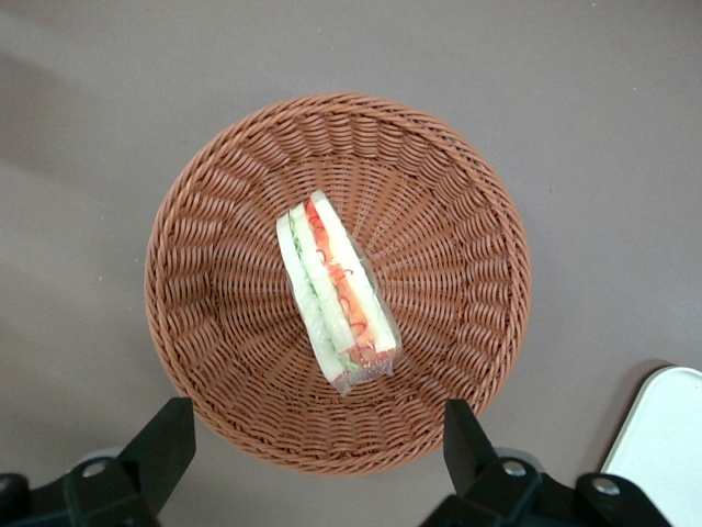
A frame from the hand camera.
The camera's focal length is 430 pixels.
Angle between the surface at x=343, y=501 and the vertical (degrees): 90
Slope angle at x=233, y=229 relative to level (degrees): 8
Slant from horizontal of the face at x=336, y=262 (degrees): 40
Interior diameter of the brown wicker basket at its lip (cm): 27.1
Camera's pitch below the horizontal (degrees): 85
